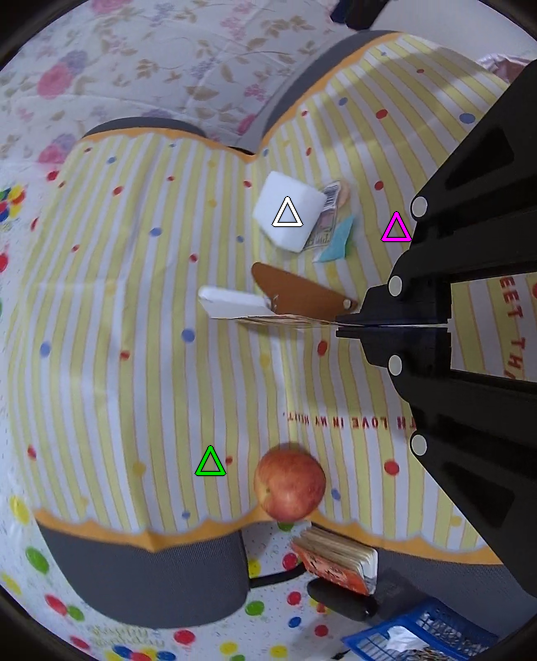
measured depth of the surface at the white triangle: 23.5 cm
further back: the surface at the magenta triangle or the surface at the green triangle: The surface at the green triangle
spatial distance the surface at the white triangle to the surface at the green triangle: 26.5 cm
